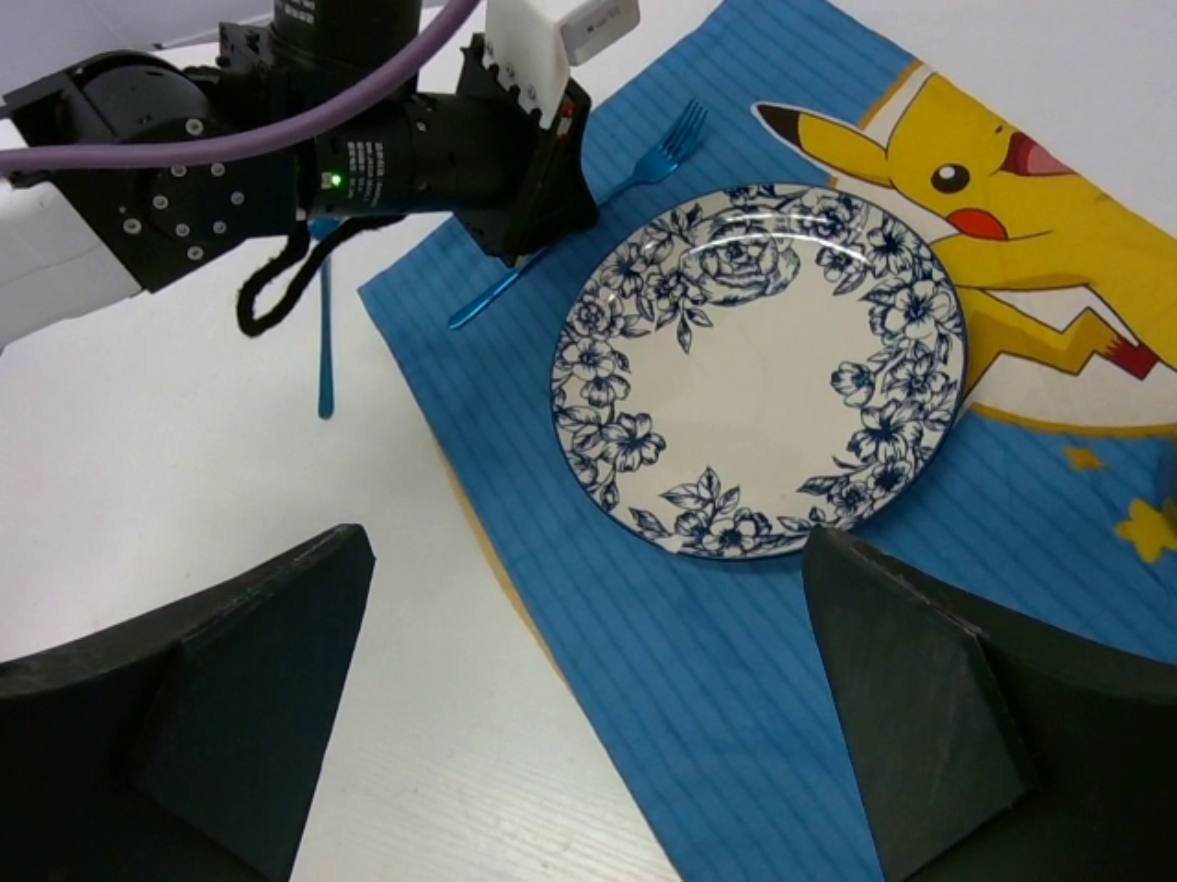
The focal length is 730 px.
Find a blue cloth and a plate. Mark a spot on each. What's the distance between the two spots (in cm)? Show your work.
Blue cloth: at (688, 660), depth ≈ 35.5 cm
Plate: at (758, 366), depth ≈ 39.1 cm
Offset across the image ≈ 15.4 cm
Depth offset = 39.1 − 35.5 = 3.6 cm
Straight-line distance = √(offset across the image² + depth offset²) = √(15.4² + 3.6²) = 15.8 cm
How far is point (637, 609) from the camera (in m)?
0.372
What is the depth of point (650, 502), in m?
0.383
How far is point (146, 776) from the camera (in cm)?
7.6
